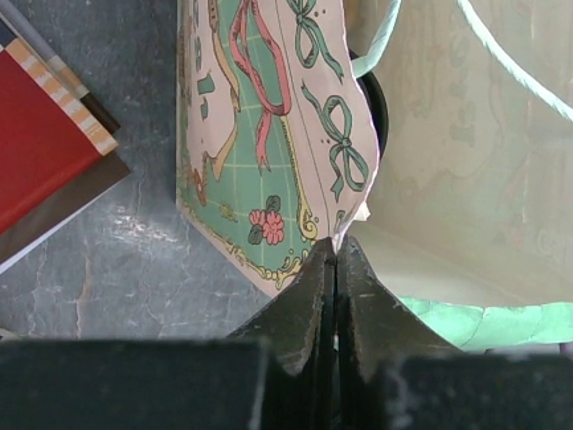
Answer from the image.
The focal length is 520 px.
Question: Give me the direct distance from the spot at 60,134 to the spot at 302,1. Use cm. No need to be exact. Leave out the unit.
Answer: 24

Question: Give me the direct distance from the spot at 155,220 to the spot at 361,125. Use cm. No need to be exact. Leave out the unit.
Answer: 27

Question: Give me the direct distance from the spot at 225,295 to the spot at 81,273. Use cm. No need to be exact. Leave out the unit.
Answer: 10

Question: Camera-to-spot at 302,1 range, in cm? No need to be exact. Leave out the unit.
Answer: 15

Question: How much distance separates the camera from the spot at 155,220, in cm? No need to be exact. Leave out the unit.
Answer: 38

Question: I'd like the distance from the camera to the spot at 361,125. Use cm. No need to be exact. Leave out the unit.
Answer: 13

